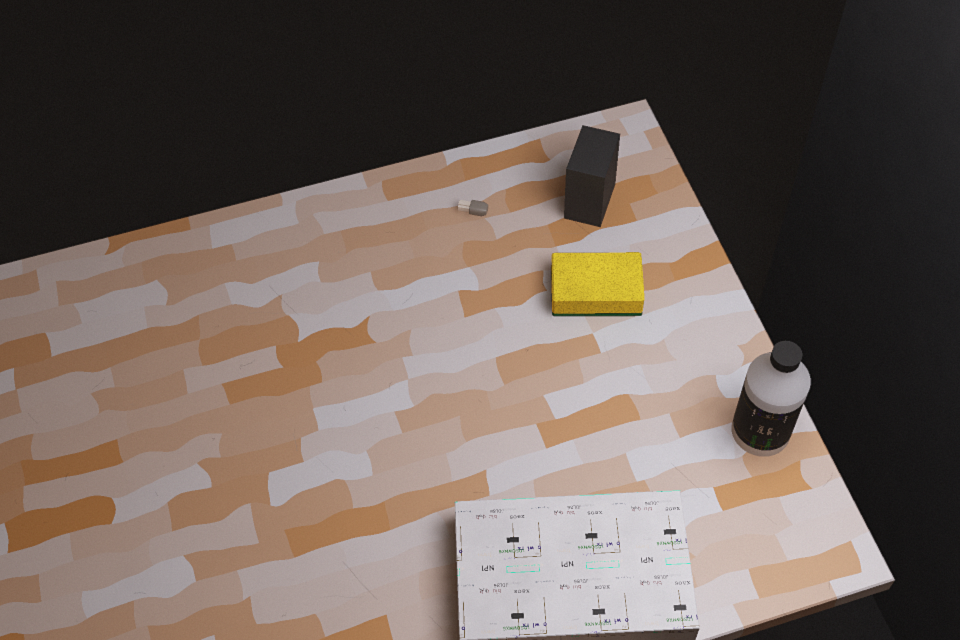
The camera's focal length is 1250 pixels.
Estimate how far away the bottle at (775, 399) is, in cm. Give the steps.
Real size ≈ 6.4 cm
Endpoints: (742, 387), (801, 409)
Size in the image = √((801 - 742)² + (409 - 387)²) = 63 px
Distance = focal length · real size / size in the image = 1250 · 6.4 / 63 = 127.0 cm
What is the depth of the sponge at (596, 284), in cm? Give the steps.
Real size ≈ 10.8 cm
Endpoints: (551, 285), (643, 283)
Size in the image = √((643 - 551)² + (285 - 283)²) = 92 px
Distance = focal length · real size / size in the image = 1250 · 10.8 / 92 = 146.7 cm
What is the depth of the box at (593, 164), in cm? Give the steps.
Real size ≈ 11.9 cm
Endpoints: (580, 222), (601, 129)
Size in the image = √((601 - 580)² + (222 - 129)²) = 95 px
Distance = focal length · real size / size in the image = 1250 · 11.9 / 95 = 156.6 cm
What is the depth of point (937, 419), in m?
1.717
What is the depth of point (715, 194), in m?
2.579
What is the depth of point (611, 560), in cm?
127.8
